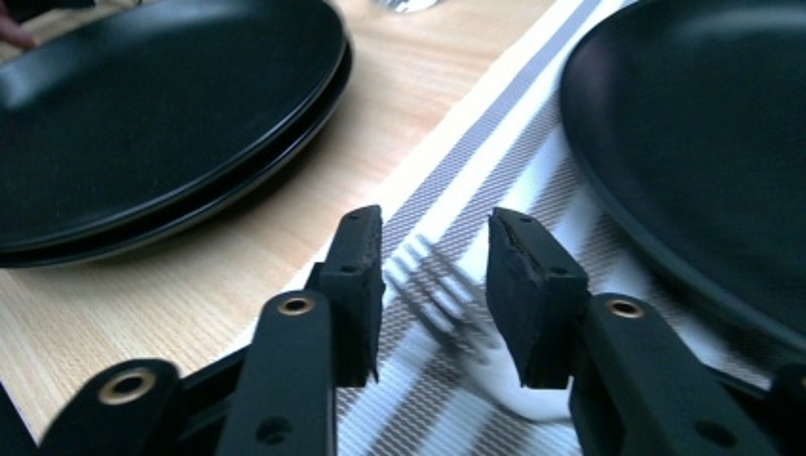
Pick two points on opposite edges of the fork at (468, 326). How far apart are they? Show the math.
Physical size ≈ 6.2 cm
Endpoints: (418, 270), (551, 419)
Apparent size = √((551 − 418)² + (419 − 270)²) = 200 px
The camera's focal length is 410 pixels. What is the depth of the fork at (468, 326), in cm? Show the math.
Depth = focal length × physical size ÷ apparent size = 410 × 6.2 ÷ 200 = 12.7 cm
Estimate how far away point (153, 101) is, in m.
0.220
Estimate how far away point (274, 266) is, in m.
0.159
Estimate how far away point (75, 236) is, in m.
0.134
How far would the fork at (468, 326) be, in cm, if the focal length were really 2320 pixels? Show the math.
Depth = focal length × physical size ÷ apparent size = 2320 × 6.2 ÷ 200 = 71.9 cm
